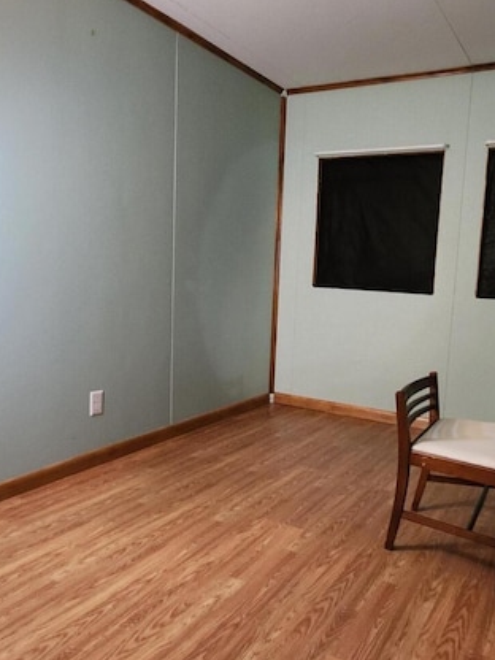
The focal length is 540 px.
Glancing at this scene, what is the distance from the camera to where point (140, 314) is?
10.6 feet

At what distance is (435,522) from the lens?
6.63 ft

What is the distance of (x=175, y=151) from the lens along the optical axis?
334cm

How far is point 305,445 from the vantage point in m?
3.46

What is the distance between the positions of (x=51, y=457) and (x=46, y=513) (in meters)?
0.38

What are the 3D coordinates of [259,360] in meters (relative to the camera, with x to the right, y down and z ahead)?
(0.12, 0.26, 4.34)

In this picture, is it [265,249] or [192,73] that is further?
[265,249]

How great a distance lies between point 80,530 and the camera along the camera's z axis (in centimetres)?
231

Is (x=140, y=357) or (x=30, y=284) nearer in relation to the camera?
(x=30, y=284)

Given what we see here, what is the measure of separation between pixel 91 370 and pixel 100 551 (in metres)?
1.07

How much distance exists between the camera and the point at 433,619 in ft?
5.58

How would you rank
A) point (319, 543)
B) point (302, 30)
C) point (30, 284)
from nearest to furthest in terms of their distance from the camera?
point (319, 543)
point (30, 284)
point (302, 30)

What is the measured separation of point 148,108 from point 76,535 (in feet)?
7.35

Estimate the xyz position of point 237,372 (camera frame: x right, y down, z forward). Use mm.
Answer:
(-57, 330, 4097)

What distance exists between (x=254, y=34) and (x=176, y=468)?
8.38 feet

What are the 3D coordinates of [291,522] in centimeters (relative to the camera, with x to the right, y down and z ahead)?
(20, 86, 238)

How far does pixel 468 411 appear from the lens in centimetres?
359

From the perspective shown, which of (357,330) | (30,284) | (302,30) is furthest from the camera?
(357,330)

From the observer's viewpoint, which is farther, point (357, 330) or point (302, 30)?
point (357, 330)

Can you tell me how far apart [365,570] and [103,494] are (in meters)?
1.33

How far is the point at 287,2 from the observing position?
2853 mm

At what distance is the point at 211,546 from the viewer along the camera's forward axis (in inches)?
85.8

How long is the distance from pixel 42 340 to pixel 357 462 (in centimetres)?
184
